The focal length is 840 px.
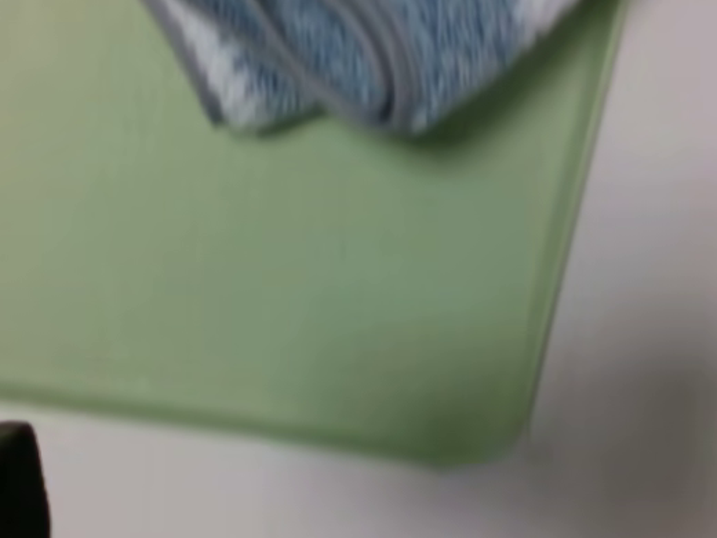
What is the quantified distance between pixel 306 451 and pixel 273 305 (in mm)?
62

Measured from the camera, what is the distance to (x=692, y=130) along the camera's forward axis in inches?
13.16

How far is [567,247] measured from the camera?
0.335 metres

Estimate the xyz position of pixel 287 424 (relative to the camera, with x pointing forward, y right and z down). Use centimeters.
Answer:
(33.5, -2.8, 6.2)

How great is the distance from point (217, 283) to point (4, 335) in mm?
83

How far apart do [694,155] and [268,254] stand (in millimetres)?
173

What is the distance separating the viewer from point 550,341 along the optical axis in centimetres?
34.0

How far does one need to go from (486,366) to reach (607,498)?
0.252 feet

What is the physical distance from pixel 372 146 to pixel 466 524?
159mm

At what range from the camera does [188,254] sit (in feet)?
1.060

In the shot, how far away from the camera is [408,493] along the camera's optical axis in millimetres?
344

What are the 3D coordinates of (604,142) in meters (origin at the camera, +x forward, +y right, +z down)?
(0.332, 0.097, -0.050)

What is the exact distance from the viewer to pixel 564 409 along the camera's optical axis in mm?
345

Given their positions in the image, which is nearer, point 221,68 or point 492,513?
point 221,68

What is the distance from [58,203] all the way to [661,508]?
0.272m

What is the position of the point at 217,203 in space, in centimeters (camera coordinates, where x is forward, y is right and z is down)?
(32.1, -5.4, -2.5)

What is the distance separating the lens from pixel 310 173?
32.3 centimetres

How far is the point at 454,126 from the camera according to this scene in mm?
325

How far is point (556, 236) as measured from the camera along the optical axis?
1.094 feet
